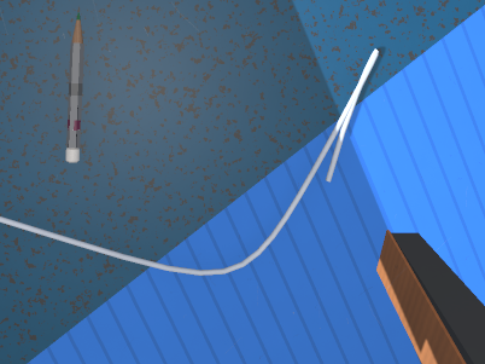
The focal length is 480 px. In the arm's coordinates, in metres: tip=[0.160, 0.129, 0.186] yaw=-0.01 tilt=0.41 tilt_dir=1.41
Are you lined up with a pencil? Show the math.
Pencil: pixel (75, 94)
Spot straight below the gripper: (160, 146)
Offset right in the image ≈ -0.051 m
Offset up in the image ≈ 0.034 m
Image right, in the arm's axes = (cos(yaw), sin(yaw)) = (cos(-0.01), sin(-0.01)) = (1.000, -0.010)
Image up, in the arm's axes = (-sin(yaw), cos(yaw)) = (0.010, 1.000)
Move = offset right · image right + offset up · image up = -0.051 · (1.000, -0.010) + 0.034 · (0.010, 1.000) = (-0.051, 0.035) m
Target = tip + move = (0.160, 0.129) + (-0.051, 0.035) = (0.109, 0.164) m
Length of the move = √((-0.051)² + 0.035²) = 0.062 m
Lined up (within 0.02 m)? 0.062 ≥ 0.02, so no
